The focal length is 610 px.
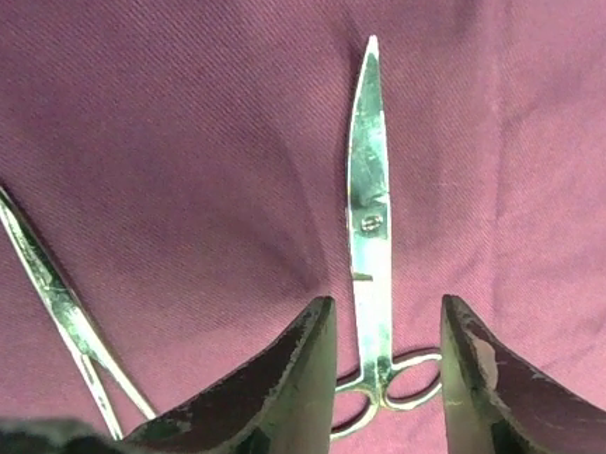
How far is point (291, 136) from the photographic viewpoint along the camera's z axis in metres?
0.122

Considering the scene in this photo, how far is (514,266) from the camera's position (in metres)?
0.174

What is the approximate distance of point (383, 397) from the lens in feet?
0.630

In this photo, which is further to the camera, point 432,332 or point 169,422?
point 432,332

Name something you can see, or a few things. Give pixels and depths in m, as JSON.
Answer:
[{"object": "slim instrument", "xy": [58, 301], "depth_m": 0.129}]

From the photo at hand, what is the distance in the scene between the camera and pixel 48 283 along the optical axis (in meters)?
0.125

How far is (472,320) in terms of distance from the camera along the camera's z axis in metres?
0.119

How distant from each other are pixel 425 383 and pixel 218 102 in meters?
0.127

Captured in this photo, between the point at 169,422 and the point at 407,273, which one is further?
the point at 407,273

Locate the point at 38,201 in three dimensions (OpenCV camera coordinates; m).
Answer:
(-0.046, -0.005, 0.115)

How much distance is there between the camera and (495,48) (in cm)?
12.3

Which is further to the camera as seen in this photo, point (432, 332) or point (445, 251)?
point (432, 332)

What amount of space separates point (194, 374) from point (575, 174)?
0.113m

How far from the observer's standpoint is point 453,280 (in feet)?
0.550

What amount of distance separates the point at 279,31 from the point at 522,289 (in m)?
0.116

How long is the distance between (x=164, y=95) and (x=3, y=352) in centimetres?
6.6

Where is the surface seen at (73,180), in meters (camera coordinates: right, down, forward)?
(-0.040, -0.008, 0.114)

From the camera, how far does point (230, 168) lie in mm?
122
